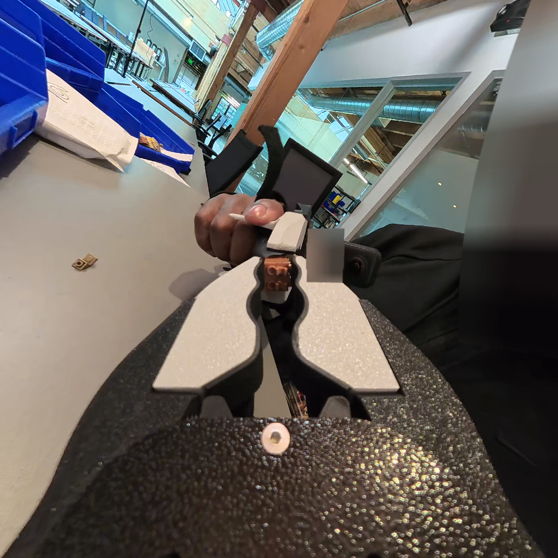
* **est. distance the brown brick block at pixel x=277, y=276 to the grey table at pixel x=90, y=302 (millimeters):** 165
* **est. distance the surface at x=164, y=376 to the surface at x=323, y=440 (millimeters):** 45
* **est. distance the surface at x=49, y=193 to the surface at x=444, y=52 (millimeters):** 3292
